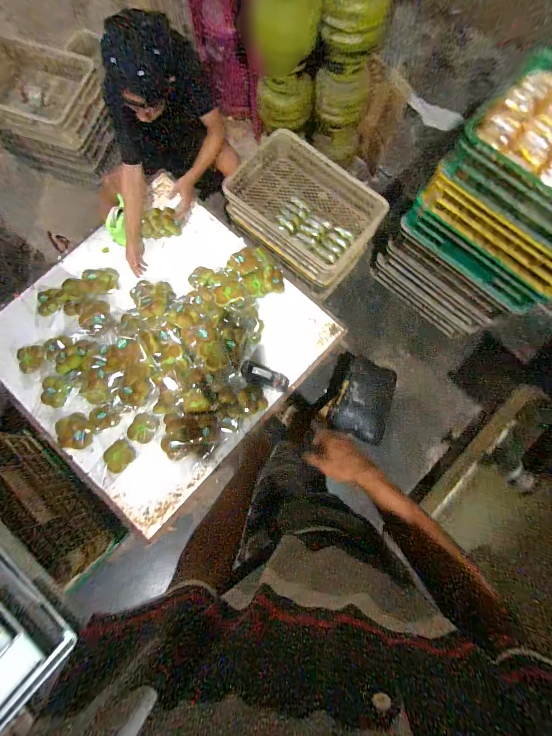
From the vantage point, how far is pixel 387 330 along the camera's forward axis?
1649 mm

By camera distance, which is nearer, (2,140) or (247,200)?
(247,200)

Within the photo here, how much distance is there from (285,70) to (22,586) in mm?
1958

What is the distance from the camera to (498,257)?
41.11 inches

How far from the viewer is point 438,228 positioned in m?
1.111

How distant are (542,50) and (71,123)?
2015 millimetres

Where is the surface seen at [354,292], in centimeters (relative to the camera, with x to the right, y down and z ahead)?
(44.8, -43.3, 162.5)

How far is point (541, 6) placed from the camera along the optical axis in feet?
3.011

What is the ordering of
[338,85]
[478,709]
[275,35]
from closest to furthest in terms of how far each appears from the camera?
[478,709] < [275,35] < [338,85]

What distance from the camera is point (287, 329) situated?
4.319 ft

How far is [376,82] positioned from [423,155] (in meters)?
0.408

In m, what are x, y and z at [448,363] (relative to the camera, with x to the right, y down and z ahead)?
(0.941, -0.025, 1.540)

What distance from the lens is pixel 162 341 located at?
3.663 ft

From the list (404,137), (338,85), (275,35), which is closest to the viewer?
(275,35)

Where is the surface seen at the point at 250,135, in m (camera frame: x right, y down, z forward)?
(-0.160, -1.456, 1.776)

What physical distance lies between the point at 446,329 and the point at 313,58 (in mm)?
1372

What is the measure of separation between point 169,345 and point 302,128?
129.1 centimetres

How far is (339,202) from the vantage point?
1.376m

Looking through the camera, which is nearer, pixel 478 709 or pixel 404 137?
pixel 478 709

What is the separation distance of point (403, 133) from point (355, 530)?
1.867 metres

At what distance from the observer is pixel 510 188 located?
0.863m

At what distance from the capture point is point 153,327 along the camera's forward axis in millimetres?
1119

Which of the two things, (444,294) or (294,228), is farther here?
(444,294)
